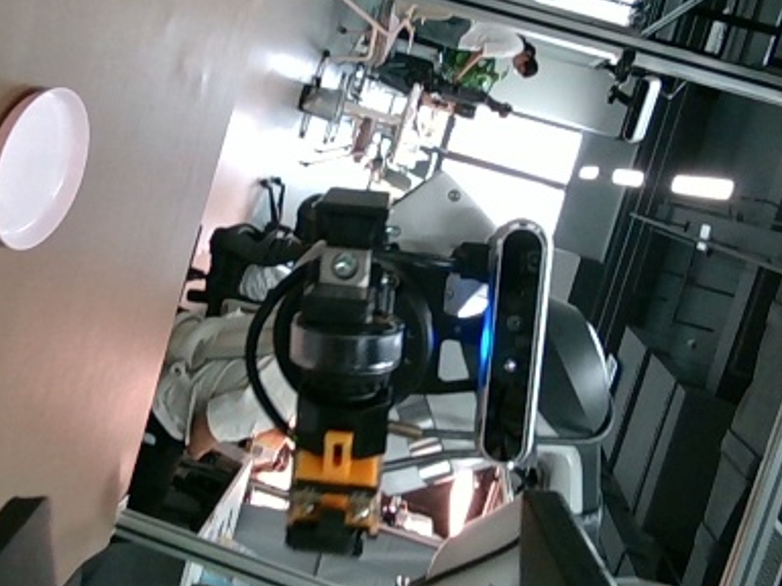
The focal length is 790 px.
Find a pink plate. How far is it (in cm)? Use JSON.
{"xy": [35, 165], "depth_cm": 87.9}
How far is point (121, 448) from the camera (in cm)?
150.2
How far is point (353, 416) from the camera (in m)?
0.330
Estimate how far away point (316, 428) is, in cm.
33.3
